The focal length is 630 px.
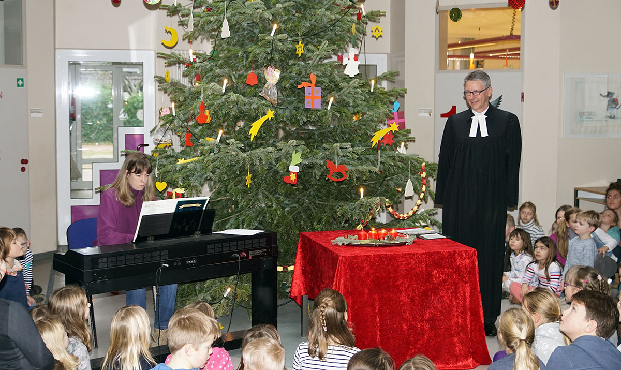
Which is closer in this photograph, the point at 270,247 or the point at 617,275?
the point at 270,247

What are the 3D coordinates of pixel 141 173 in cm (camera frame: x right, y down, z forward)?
(-127, -9, 469)

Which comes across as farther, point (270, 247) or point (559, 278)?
point (559, 278)

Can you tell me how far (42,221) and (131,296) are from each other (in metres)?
4.24

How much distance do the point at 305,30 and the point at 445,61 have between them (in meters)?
3.76

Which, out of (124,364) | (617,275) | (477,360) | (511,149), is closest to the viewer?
(124,364)

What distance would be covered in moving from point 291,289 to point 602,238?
3328mm

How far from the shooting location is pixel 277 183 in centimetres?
554

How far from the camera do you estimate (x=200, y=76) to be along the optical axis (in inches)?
222

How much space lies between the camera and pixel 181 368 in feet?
9.43

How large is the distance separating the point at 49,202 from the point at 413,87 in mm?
5192

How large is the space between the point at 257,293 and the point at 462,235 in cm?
170

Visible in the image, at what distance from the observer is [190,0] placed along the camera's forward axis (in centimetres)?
831

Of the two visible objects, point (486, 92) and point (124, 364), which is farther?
point (486, 92)

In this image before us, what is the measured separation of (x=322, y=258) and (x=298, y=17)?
2.31 meters

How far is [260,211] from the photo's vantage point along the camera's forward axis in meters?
5.36

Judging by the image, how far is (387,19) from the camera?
29.9ft

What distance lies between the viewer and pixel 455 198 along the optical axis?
198 inches

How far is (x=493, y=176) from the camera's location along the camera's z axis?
4.93m

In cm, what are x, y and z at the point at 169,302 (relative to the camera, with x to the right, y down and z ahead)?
(-110, 92, 489)

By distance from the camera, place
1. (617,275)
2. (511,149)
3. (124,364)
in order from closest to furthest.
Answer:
(124,364)
(511,149)
(617,275)

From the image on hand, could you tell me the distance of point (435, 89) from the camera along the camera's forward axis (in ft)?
27.9

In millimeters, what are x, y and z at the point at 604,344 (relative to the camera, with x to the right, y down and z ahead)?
(1324, 720, 2814)
